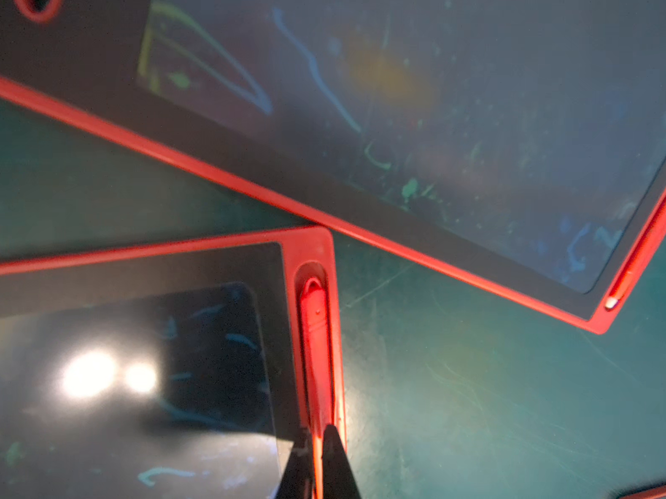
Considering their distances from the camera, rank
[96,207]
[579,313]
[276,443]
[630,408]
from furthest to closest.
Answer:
[630,408] → [579,313] → [276,443] → [96,207]

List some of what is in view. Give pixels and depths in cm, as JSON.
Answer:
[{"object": "red stylus", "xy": [314, 330], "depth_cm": 8.5}]

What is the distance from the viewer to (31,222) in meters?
0.06

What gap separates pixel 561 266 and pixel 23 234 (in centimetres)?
16.7

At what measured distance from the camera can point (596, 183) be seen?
0.360ft

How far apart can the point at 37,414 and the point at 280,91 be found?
0.10 meters

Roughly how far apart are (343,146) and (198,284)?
0.05 meters

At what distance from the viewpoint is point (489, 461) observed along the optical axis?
0.13 m

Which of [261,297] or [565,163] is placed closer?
[261,297]

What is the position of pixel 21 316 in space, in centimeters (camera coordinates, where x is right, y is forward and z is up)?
(-7.5, 6.2, -1.5)

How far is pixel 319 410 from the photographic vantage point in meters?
0.09

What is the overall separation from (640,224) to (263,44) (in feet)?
0.50

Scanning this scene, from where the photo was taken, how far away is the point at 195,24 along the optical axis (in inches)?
2.49

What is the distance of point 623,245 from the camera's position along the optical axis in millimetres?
122

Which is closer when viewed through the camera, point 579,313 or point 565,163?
point 565,163

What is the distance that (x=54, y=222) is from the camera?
2.46 inches

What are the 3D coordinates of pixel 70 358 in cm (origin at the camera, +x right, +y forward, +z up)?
(-6.8, 6.7, -2.6)

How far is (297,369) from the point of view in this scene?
8.8 cm
